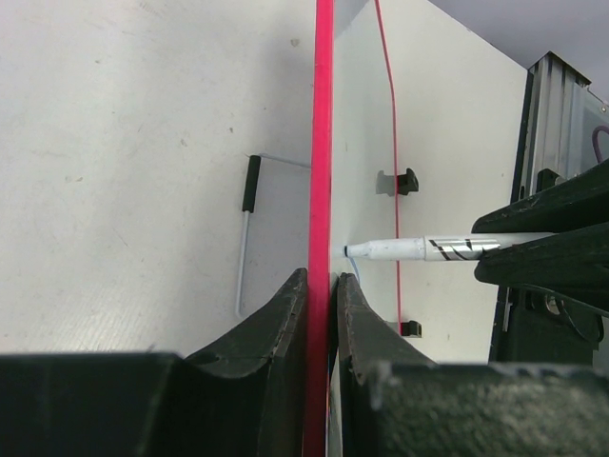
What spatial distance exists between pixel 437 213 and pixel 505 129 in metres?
0.18

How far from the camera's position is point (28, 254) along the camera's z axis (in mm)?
312

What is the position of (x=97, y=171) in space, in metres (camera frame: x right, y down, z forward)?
(-0.164, -0.045, 0.343)

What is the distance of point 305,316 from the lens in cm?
10.9

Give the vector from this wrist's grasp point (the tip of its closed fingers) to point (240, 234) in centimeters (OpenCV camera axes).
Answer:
(-6.3, -1.3, 22.0)

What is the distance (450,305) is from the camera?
0.43 meters

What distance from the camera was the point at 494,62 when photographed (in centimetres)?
55.4

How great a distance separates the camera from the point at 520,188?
0.51 meters

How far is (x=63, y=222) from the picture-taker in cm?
32.5

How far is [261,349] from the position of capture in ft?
0.26

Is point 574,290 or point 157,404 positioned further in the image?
point 574,290

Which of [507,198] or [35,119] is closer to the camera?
[35,119]

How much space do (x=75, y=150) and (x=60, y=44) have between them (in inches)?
3.76

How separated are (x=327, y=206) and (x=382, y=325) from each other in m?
0.05

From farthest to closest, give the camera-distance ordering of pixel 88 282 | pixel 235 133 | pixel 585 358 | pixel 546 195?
pixel 585 358
pixel 235 133
pixel 88 282
pixel 546 195

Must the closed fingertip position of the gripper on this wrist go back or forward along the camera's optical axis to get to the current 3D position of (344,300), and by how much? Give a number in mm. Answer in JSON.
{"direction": "back", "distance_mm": 39}

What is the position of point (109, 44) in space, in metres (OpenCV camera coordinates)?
(-0.168, -0.160, 0.373)

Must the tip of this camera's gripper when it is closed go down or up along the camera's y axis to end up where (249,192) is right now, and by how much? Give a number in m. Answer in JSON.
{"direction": "up", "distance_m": 0.051}

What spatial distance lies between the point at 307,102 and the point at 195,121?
0.383 feet

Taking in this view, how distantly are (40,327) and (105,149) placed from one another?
0.14m

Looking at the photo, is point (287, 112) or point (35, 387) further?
point (287, 112)

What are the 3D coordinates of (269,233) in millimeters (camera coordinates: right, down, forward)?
(-30, 5, 378)

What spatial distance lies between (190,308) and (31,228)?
0.421 feet

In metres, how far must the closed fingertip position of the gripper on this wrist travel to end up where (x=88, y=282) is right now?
0.24

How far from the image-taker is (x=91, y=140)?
347mm

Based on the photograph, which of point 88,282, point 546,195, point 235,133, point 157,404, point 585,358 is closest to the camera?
point 157,404

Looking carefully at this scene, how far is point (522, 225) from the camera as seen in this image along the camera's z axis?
0.460ft
